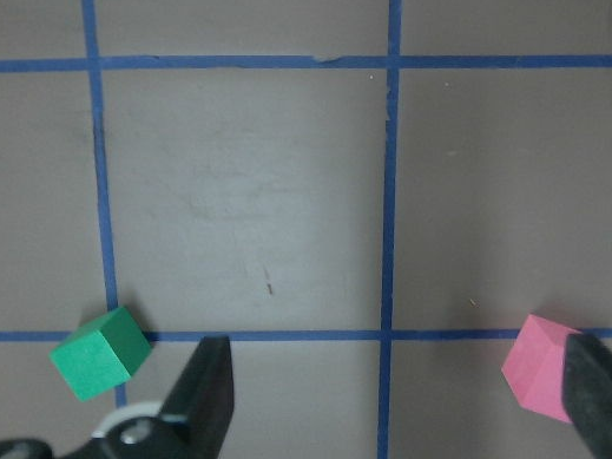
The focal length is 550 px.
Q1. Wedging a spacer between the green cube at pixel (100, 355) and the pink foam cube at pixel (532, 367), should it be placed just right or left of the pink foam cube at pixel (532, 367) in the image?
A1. left

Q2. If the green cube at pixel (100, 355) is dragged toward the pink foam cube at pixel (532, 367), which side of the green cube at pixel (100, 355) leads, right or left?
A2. right

